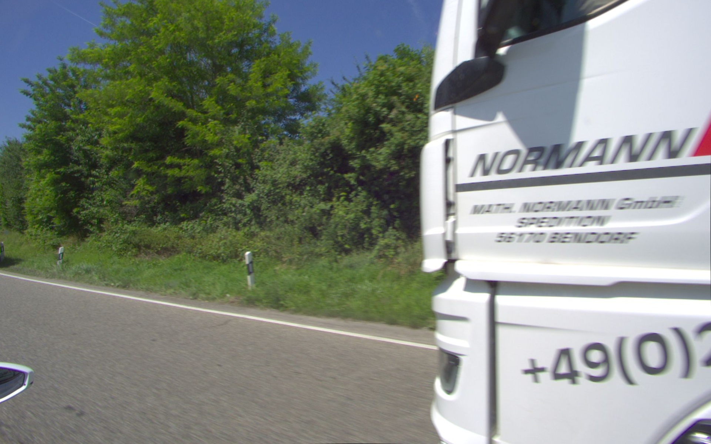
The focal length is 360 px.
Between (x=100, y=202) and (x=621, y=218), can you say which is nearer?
(x=621, y=218)

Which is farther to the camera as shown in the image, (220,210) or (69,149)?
(69,149)

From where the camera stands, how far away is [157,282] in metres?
9.46

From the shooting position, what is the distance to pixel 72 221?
20.2m

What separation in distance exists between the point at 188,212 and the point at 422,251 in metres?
11.2

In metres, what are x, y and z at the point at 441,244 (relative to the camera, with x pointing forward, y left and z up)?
(8.93, -2.10, -0.37)

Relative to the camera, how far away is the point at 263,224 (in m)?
12.8

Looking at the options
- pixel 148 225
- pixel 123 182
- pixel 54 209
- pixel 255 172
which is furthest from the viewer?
pixel 54 209

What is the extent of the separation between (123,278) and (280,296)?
18.8 feet

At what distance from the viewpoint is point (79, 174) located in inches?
763

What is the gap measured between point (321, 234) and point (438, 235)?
374 centimetres

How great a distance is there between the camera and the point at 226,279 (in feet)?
29.6

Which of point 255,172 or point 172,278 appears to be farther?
point 255,172

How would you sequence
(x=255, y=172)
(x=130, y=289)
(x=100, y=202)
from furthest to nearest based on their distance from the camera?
(x=100, y=202), (x=255, y=172), (x=130, y=289)

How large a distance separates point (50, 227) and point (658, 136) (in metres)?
29.7

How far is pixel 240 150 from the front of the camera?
47.9ft

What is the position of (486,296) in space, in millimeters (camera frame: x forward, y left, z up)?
(6939, -2489, -1239)

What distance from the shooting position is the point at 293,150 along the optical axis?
1307 cm

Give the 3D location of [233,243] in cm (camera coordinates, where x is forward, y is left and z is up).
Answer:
(1190, 399, -45)

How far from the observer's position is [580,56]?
1175mm

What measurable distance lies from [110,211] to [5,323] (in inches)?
524

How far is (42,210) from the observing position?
72.4ft

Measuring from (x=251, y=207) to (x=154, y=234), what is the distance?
5.01 m
